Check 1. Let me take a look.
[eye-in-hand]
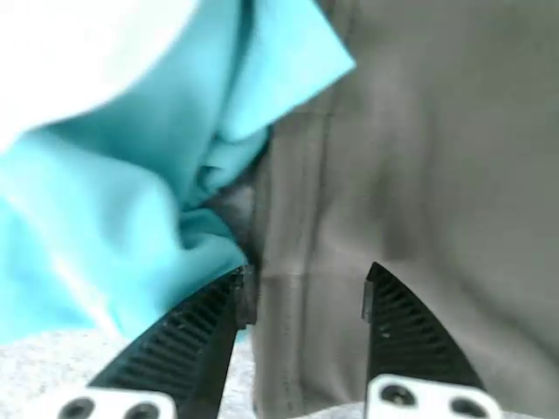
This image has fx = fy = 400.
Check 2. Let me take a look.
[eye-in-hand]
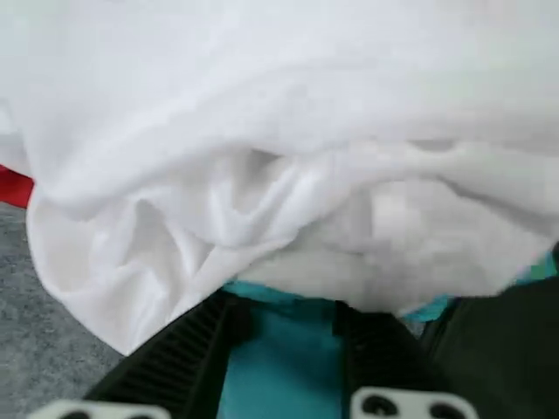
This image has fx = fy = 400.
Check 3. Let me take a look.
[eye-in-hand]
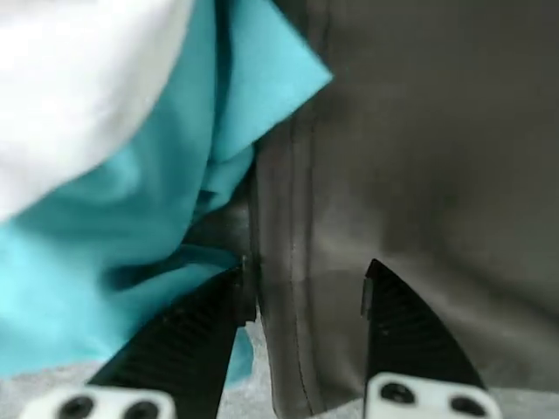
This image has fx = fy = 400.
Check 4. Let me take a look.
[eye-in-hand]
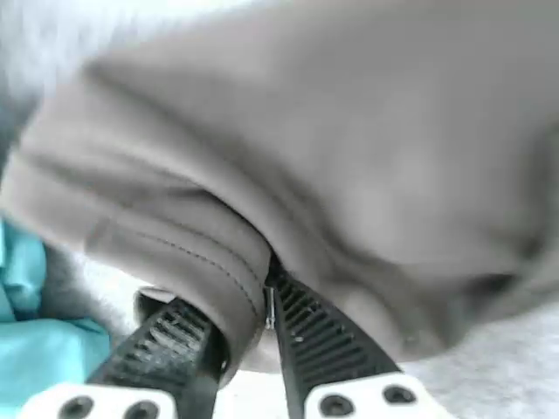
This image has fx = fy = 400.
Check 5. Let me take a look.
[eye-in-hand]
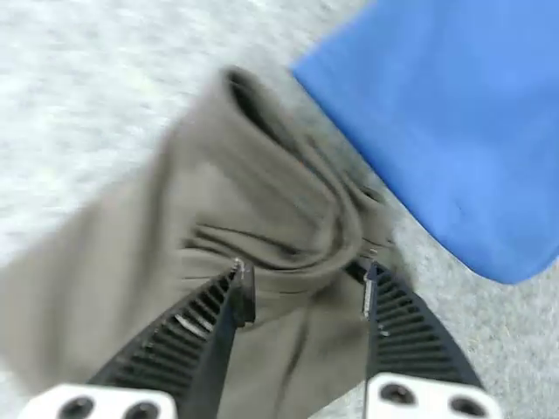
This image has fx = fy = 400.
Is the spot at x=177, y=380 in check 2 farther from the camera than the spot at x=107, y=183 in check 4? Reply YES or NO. NO
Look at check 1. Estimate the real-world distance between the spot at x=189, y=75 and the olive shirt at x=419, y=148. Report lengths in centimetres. 7.5cm
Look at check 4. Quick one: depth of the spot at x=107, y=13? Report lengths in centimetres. 13.9cm
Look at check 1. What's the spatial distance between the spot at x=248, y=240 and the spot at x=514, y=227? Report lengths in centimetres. 9.0cm
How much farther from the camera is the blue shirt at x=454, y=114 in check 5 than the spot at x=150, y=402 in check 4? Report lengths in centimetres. 9.3cm
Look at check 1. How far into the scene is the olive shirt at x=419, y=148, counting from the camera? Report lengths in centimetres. 12.7cm
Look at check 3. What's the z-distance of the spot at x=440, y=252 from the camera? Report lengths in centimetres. 14.6cm
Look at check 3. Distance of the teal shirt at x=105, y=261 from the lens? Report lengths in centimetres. 10.1cm
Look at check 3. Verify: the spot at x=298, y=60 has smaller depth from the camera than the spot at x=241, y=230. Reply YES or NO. YES
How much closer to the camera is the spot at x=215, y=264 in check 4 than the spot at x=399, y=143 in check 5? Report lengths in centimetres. 5.0cm
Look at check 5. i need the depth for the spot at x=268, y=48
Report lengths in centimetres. 19.3cm
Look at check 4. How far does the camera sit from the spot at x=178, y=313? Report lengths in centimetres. 11.9cm
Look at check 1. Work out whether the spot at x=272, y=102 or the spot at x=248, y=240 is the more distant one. the spot at x=248, y=240
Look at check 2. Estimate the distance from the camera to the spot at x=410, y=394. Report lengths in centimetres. 8.6cm
